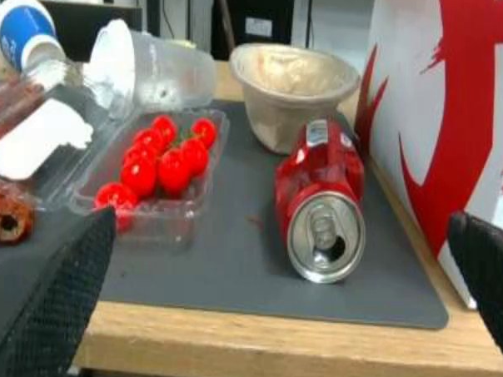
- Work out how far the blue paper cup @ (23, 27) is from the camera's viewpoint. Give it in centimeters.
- The camera is 57.6 cm from the blue paper cup @ (23, 27).
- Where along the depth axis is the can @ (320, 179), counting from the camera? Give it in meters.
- 0.275 m or so.
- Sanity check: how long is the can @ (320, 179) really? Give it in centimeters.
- Estimated 13.2 cm.
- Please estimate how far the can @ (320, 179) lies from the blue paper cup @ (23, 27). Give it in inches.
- About 20.0 in, straight-line.
